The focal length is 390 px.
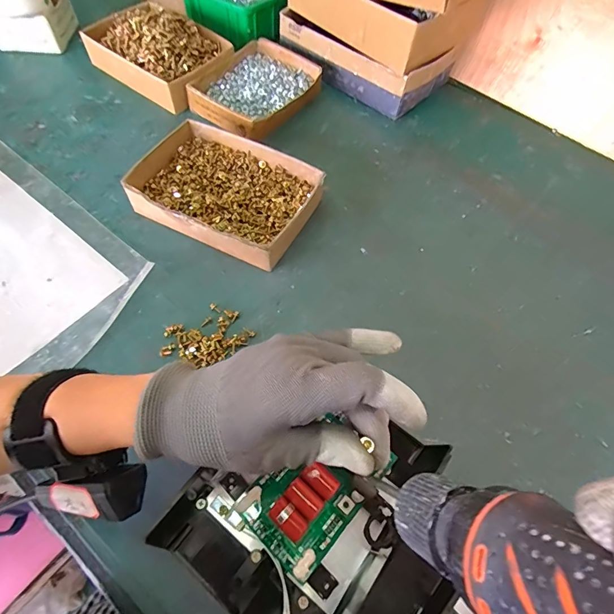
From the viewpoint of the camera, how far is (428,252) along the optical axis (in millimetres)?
495

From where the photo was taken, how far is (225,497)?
30.2 cm

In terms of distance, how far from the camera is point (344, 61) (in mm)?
613

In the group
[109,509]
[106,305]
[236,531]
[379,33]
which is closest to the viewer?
[109,509]

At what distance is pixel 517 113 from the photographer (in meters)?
0.666

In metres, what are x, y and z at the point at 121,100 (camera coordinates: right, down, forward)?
(-0.290, -0.322, 0.610)

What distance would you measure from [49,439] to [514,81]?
80.2 cm

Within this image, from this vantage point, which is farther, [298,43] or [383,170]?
[298,43]

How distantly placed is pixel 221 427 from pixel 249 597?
162 millimetres

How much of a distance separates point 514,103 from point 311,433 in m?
0.713

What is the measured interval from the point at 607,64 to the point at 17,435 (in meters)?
0.837

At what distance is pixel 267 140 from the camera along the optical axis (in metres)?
0.579

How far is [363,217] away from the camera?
51.5cm

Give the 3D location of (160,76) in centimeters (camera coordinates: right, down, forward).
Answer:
(-21.8, -34.5, 58.2)

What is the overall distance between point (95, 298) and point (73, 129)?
0.303 metres

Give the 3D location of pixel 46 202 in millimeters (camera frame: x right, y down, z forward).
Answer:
(-334, -134, 499)

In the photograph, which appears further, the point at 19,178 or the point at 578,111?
the point at 578,111

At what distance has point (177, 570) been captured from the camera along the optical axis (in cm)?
32.7

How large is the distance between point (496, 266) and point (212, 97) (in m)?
0.474

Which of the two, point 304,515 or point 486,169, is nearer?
point 304,515

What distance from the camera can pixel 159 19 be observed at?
1.963 ft

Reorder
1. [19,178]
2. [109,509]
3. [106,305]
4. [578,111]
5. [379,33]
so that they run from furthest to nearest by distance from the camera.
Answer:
[578,111]
[379,33]
[19,178]
[106,305]
[109,509]

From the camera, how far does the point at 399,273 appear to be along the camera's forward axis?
475 mm
